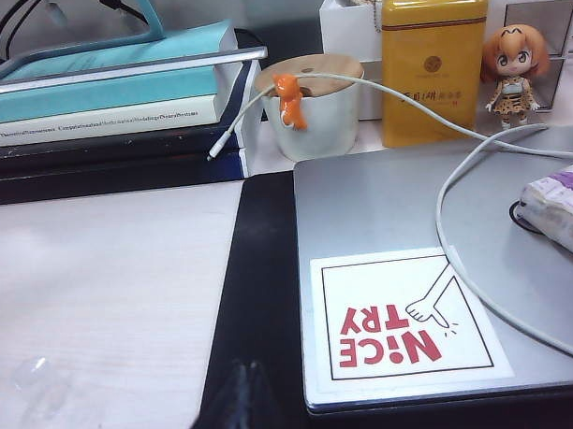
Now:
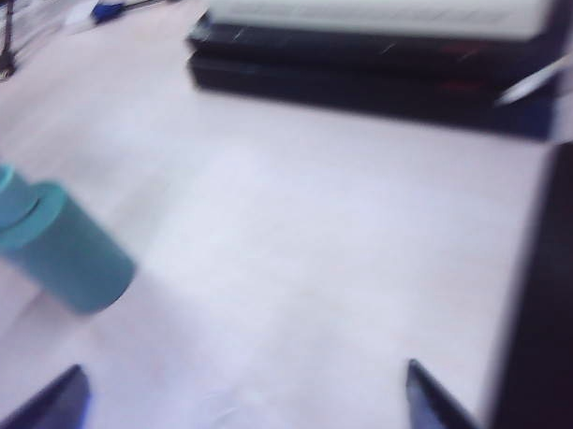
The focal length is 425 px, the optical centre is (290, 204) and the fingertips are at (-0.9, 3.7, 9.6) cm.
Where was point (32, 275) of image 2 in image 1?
out of view
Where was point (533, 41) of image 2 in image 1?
[220, 121]
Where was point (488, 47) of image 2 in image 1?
[196, 128]
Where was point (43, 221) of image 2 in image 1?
out of view
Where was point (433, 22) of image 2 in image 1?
[154, 121]
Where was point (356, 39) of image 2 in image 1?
[106, 139]
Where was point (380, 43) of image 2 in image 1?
[124, 138]
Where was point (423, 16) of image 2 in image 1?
[148, 118]
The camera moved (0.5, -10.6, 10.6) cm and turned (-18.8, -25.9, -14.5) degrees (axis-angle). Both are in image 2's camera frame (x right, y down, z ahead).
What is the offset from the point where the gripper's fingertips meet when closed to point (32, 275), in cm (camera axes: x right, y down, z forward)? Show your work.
Same point in image 1: out of view, so can't triangulate
Depth by eye ≈ 21.7 cm
Right of the camera = (x - centre x) * depth / focal length = (32 - 290) * 21.7 / 425 = -13.2 cm
Down from the camera = (y - centre y) * depth / focal length = (275 - 204) * 21.7 / 425 = 3.6 cm
From the fingertips = (right, down, depth) - fingertips = (-13.2, 3.6, 21.7) - (-0.9, 3.7, 9.6) = (-12.3, -0.1, 12.1) cm
Between the fingers? no
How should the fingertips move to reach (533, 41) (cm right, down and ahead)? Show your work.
Same point in image 1: (220, 121)
Lens distortion: small
Without the rotation = (220, 121) rotated by (18.8, 25.9, 14.5) degrees = (469, -40)
Shift in y = -40 - 41 = -81 px
Pixels from centre = -40 - 204 = -244 px
Depth = (focal length * move down - pixels from centre * move ahead) / shift = (425 * (-10.6) - (-244) * 10.6) / (-81) = (-4505 - (-2586.4)) / (-81) = -1918.6 / (-81) = 23.7 cm
Right of the camera = (x - centre x) * depth / focal length = (533 - 290) * 23.7 / 425 = 13.6 cm
Down from the camera = (y - centre y) * depth / focal length = (41 - 204) * 23.7 / 425 = -9.1 cm
From the fingertips = (right, down, depth) - fingertips = (13.6, -9.1, 23.7) - (-0.9, 3.7, 9.6) = (14.5, -12.8, 14.1) cm
Between the fingers? no
